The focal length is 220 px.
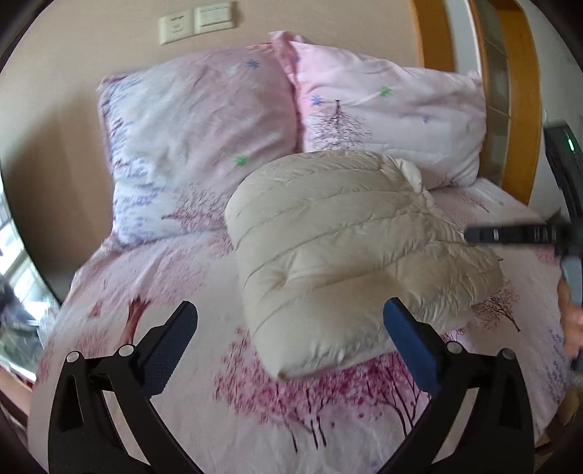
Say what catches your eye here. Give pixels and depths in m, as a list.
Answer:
- cream quilted puffer jacket [349, 248]: 0.175 m
- pink tree-print sheet [328, 401]: 0.160 m

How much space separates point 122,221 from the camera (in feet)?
1.236

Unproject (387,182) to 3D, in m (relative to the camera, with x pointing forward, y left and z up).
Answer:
(0.259, -0.123, 0.069)

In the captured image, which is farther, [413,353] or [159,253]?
[159,253]

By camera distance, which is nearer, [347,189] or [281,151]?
[347,189]

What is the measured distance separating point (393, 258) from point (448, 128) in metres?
0.440

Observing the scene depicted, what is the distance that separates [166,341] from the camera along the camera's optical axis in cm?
7.5

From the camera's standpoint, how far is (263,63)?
0.332 metres

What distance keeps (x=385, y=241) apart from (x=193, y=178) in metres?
0.330

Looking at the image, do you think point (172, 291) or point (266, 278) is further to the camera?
point (172, 291)

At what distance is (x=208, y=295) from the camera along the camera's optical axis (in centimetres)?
27.8

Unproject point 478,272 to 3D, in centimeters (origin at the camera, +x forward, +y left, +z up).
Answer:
(16.7, -19.1, -3.6)

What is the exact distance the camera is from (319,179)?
0.251 meters

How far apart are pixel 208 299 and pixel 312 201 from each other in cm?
18.1

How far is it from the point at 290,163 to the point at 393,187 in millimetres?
138

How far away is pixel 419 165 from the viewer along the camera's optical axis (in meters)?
0.421

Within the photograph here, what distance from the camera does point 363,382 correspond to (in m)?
0.169

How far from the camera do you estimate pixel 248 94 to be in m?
0.337
